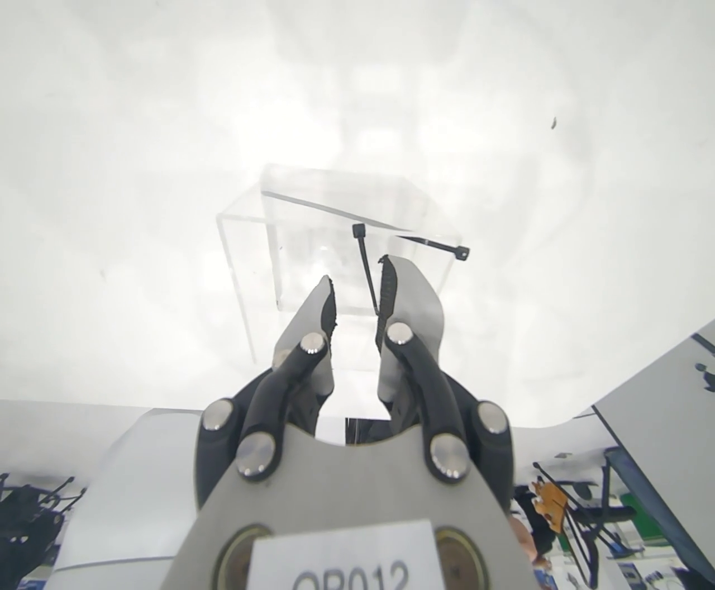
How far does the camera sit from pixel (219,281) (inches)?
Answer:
I'd say 6 inches.
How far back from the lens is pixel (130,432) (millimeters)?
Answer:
That's 426 millimeters.
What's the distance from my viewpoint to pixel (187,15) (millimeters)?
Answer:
Pixel (187,15) sits about 86 millimeters away.
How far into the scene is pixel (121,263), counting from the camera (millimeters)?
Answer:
About 150 millimeters from the camera.
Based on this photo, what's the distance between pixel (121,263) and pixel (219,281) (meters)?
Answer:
It's about 0.06 meters.
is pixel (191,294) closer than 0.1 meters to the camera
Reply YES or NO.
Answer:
NO.
